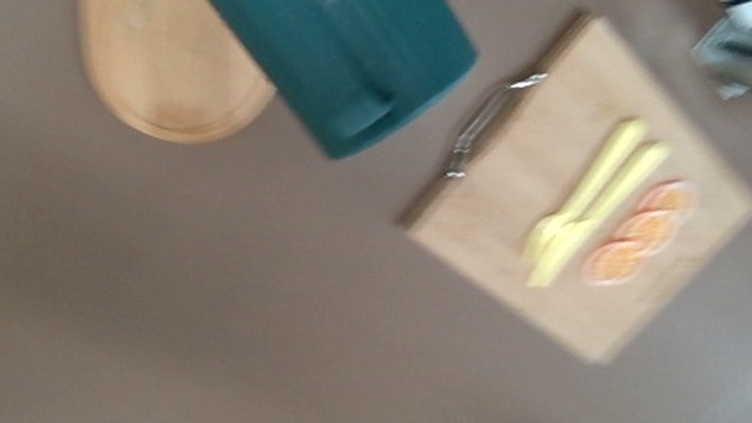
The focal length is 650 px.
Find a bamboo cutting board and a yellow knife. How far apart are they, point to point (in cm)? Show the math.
Bamboo cutting board: pixel (475, 227), depth ≈ 59.4 cm
Yellow knife: pixel (650, 155), depth ≈ 60.3 cm
Offset across the image ≈ 18.0 cm
Depth offset = 60.3 - 59.4 = 0.9 cm
Straight-line distance = √(offset across the image² + depth offset²) = √(18.0² + 0.9²) = 18.0 cm
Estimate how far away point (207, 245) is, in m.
0.548
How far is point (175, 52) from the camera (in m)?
0.461
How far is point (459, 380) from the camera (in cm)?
70.4
